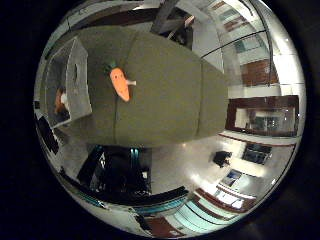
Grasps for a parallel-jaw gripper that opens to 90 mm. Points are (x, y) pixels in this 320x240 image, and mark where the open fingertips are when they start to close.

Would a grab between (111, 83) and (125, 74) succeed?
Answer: Yes

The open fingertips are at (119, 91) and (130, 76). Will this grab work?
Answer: No

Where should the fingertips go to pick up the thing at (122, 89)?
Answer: [[113, 90], [126, 77]]

